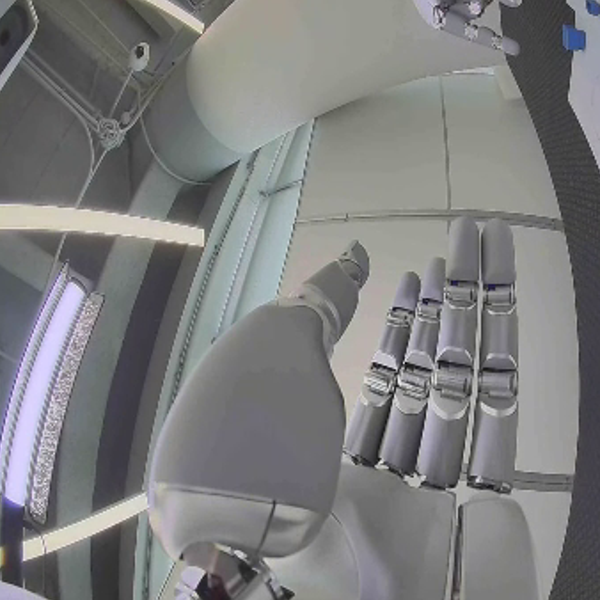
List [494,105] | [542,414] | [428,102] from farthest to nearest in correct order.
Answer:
[428,102] > [494,105] > [542,414]

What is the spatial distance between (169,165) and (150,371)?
136.3 cm

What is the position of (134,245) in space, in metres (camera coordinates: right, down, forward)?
(-1.372, -0.378, 1.751)

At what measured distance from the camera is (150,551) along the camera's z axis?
1389 millimetres

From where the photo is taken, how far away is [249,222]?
85.55 inches

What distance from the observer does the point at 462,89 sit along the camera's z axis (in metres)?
1.06

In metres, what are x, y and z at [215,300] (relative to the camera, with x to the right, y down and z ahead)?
(-0.710, -0.002, 1.982)

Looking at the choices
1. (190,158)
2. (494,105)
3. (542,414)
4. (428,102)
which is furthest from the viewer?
(190,158)

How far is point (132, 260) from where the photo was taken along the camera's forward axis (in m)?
1.76

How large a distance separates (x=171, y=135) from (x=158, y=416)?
167.7 centimetres

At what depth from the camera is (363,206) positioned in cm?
122.0

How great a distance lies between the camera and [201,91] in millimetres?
1242

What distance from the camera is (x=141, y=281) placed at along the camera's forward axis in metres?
1.87

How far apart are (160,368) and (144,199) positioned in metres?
1.08

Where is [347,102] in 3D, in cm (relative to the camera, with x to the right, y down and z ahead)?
(24.7, -92.8, 122.8)

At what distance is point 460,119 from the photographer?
101.7 centimetres

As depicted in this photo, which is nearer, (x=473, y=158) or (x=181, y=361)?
(x=473, y=158)

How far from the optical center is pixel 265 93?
1.23m

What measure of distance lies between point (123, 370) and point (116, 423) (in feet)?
1.31

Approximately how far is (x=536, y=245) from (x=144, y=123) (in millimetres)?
2452

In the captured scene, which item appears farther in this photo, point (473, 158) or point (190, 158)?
point (190, 158)

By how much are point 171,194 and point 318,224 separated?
53.74 inches

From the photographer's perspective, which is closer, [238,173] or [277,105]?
[277,105]
